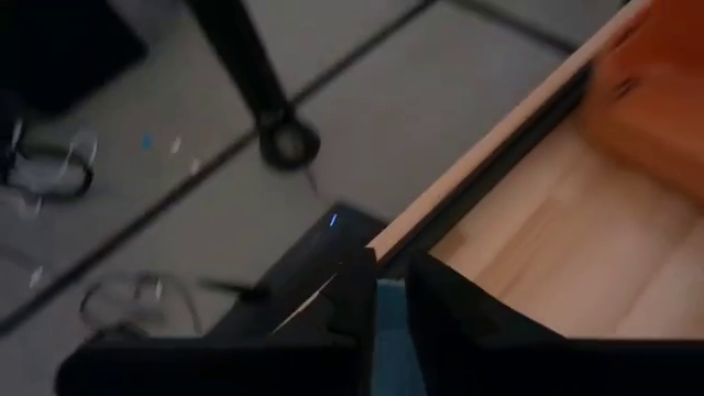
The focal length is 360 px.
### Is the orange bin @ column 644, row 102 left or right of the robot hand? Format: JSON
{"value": "right"}

